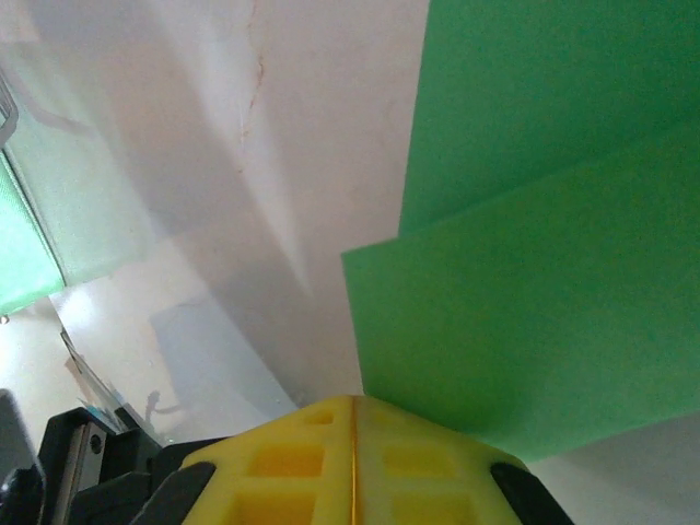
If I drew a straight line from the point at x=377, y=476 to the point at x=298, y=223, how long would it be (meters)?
0.068 m.
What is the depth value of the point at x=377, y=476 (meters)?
0.061 m.
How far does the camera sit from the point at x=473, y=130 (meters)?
0.066 m.
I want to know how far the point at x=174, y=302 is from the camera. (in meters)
0.210 m.
